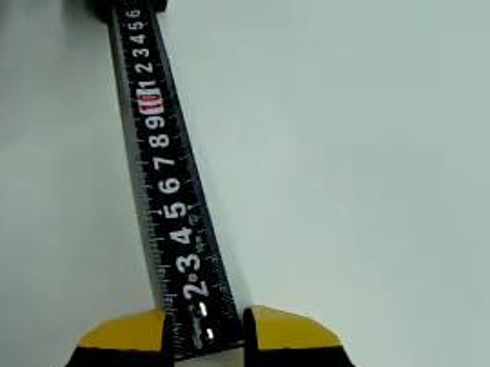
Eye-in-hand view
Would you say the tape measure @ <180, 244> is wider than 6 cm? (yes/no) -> no
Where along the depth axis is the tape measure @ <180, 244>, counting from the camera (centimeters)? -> 12.3 cm
